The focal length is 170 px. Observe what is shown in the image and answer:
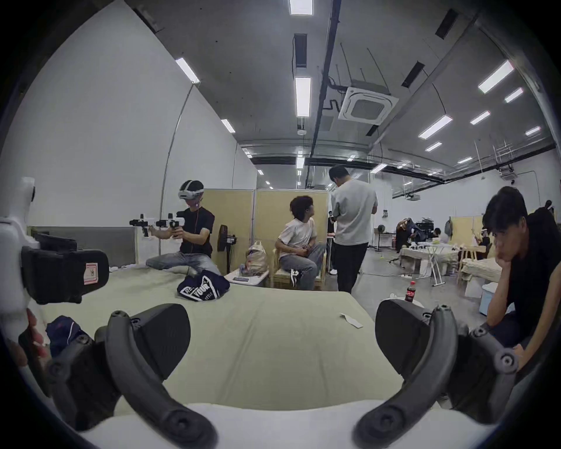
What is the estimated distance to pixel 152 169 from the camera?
1.483m

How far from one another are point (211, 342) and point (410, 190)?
912.5 centimetres

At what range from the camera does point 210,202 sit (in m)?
2.217

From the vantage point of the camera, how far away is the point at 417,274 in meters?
2.754

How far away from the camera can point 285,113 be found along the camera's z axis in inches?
212.77

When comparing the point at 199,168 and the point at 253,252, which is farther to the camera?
the point at 199,168

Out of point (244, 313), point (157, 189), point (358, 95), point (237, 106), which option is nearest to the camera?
point (244, 313)

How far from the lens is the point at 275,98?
4.614 m

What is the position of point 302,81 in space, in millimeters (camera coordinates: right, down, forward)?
(394, -2520, 2212)

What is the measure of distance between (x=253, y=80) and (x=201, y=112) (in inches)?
118.51

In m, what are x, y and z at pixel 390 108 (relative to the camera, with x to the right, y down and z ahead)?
(2.176, -2.303, 2.263)

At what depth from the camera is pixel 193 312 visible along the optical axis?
2.268 ft

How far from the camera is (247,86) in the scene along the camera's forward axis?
4081mm

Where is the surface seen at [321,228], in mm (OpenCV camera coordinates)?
(512, 50, 2048)

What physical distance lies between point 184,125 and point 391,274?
4700mm

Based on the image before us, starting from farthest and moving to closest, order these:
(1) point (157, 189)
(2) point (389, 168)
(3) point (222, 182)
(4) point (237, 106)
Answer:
(2) point (389, 168), (4) point (237, 106), (3) point (222, 182), (1) point (157, 189)

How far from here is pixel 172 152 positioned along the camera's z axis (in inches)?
69.87

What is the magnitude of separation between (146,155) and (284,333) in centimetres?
206.5

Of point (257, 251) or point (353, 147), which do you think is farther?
point (353, 147)

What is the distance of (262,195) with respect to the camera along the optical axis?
2.227m

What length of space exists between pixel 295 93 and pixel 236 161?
233.7cm

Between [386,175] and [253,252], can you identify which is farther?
[386,175]

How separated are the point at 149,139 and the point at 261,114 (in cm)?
539.6
